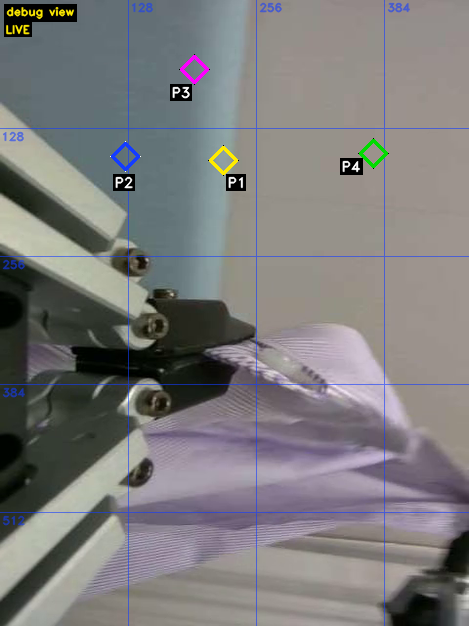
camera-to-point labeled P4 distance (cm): 50.6
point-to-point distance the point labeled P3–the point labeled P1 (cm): 10.3
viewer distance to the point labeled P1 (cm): 43.6
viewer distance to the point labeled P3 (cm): 37.5
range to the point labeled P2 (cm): 40.8
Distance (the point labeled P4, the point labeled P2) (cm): 29.6
